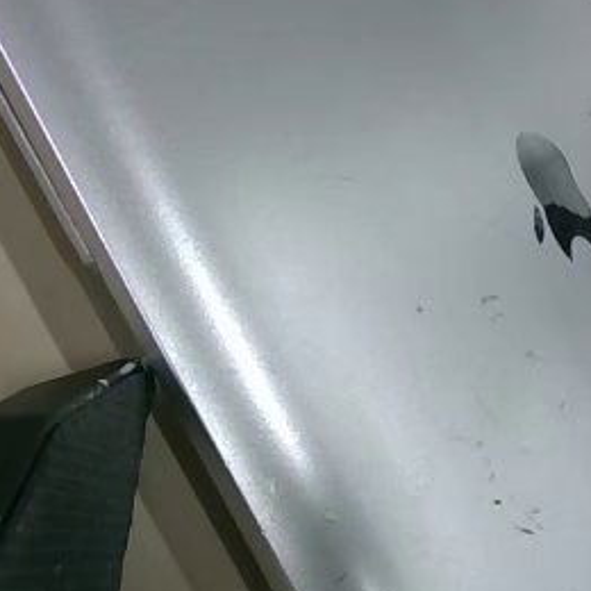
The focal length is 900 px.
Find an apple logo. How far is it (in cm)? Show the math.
Position in the image: (546, 167)
Edge pixels: (525, 132), (579, 237)
Apparent size = √((579 - 525)² + (237 - 132)²) = 118 px
Real size ≈ 2.3 cm
Depth = focal length · real size / apparent size = 900 · 2.3 / 118 = 17.5 cm
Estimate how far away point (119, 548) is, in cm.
8.9
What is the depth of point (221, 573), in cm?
10.1
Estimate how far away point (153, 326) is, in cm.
9.7
